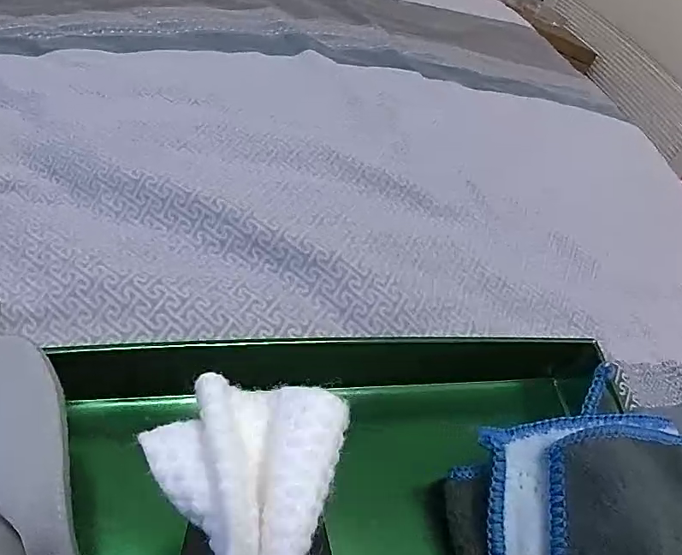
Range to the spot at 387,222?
Approximately 30.8 cm.
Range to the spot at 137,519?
Approximately 14.7 cm.
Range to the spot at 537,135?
Approximately 47.3 cm.
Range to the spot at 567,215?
Approximately 38.9 cm.
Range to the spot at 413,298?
Approximately 27.2 cm.
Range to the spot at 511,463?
Approximately 16.2 cm.
